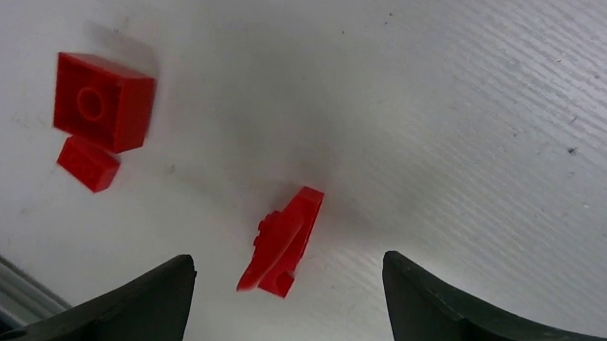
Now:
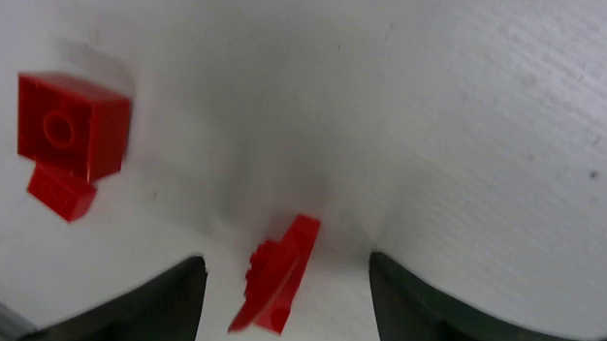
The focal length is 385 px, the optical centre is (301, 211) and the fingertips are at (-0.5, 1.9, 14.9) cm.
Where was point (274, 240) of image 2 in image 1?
[280, 210]
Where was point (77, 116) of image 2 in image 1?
[107, 93]
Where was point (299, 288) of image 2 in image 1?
[303, 255]
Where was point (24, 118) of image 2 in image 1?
[61, 93]
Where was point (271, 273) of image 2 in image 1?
[276, 240]
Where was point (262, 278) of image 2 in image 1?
[266, 244]
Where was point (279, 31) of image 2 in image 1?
[289, 21]
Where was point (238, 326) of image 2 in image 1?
[244, 287]
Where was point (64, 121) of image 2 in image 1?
[96, 96]
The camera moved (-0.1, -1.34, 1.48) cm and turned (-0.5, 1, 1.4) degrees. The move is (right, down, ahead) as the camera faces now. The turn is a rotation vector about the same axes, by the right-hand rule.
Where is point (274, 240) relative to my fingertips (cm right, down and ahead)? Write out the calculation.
In image 1: (280, 210)
Lens distortion: small
Without the rotation = (280, 210) rotated by (0.5, -1, -1.4) degrees = (273, 207)
Parallax in y = 207 - 240 = -33 px
Pixels from centre = 207 - 211 = -4 px
Depth = (focal length * move down - pixels from centre * move ahead) / parallax = (385 * (-1.34) - (-4) * 1.48) / (-33) = (-515.9 - (-5.92)) / (-33) = -509.98 / (-33) = 15.5 cm
Right of the camera = (x - centre x) * depth / focal length = (274 - 301) * 15.5 / 385 = -1.1 cm
Down from the camera = (y - centre y) * depth / focal length = (240 - 211) * 15.5 / 385 = 1.2 cm
From the fingertips = (right, down, depth) - fingertips = (-1.1, 1.2, 15.5) - (-0.5, 1.9, 14.9) = (-0.6, -0.7, 0.6) cm
Is that point where the fingertips would close? maybe
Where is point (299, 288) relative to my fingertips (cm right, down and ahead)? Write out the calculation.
In image 1: (303, 255)
Lens distortion: small
Without the rotation = (303, 255) rotated by (0.5, -1, -1.4) degrees = (297, 252)
Parallax in y = 252 - 288 = -36 px
Pixels from centre = 252 - 211 = 41 px
Depth = (focal length * move down - pixels from centre * move ahead) / parallax = (385 * (-1.34) - 41 * 1.48) / (-36) = (-515.9 - 60.68) / (-36) = -576.58 / (-36) = 16.0 cm
Right of the camera = (x - centre x) * depth / focal length = (299 - 301) * 16.0 / 385 = -0.1 cm
Down from the camera = (y - centre y) * depth / focal length = (288 - 211) * 16.0 / 385 = 3.2 cm
From the fingertips = (right, down, depth) - fingertips = (-0.1, 3.2, 16.0) - (-0.5, 1.9, 14.9) = (0.4, 1.3, 1.1) cm
Is that point where the fingertips would close? maybe
